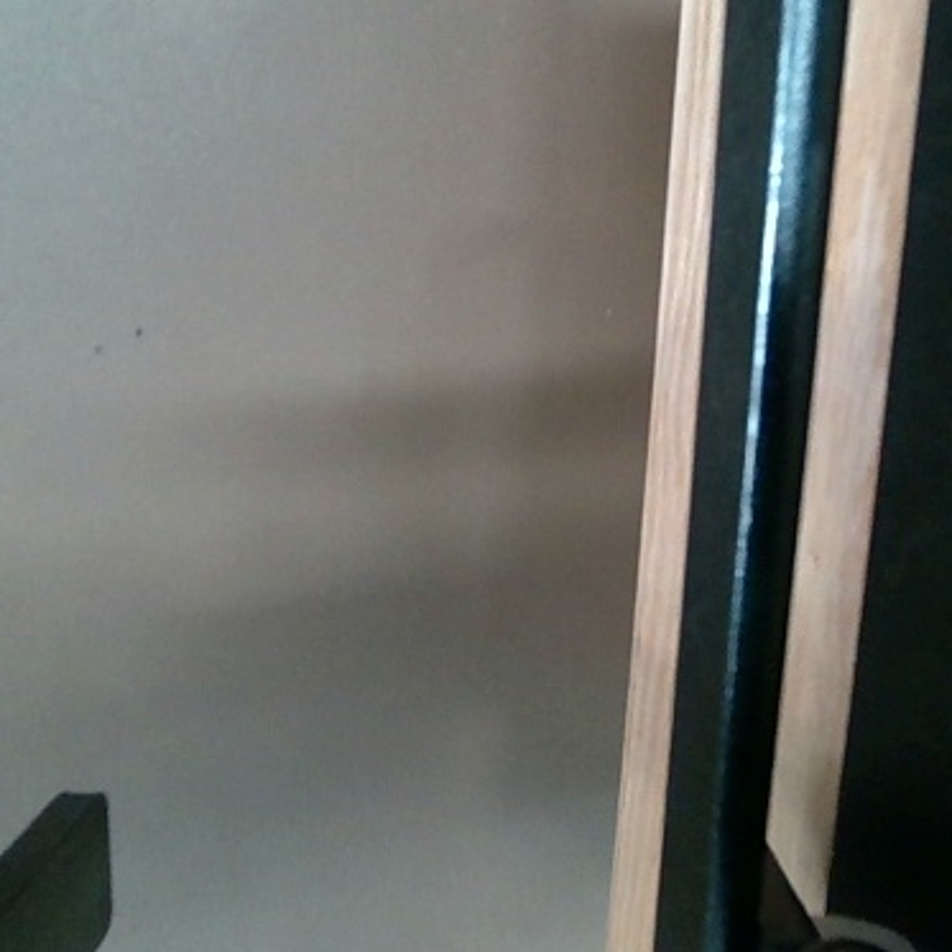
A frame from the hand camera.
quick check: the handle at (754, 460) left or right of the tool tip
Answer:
The answer is right.
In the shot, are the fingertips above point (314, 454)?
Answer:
No.
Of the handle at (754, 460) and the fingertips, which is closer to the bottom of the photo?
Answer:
The fingertips are closer to the bottom edge than the handle at (754, 460).
